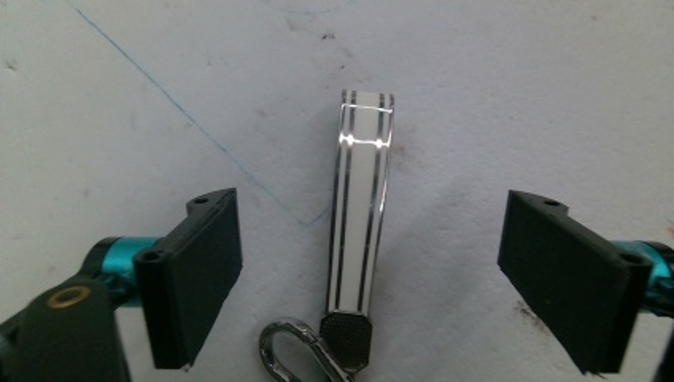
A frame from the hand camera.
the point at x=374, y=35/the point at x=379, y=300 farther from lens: The point at x=374, y=35
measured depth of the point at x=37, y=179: 124 millimeters
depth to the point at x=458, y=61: 138 millimeters
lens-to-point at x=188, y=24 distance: 138 millimeters
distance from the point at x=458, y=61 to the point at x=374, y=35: 35 millimeters
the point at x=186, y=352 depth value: 67 millimeters
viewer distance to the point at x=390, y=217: 125 millimeters
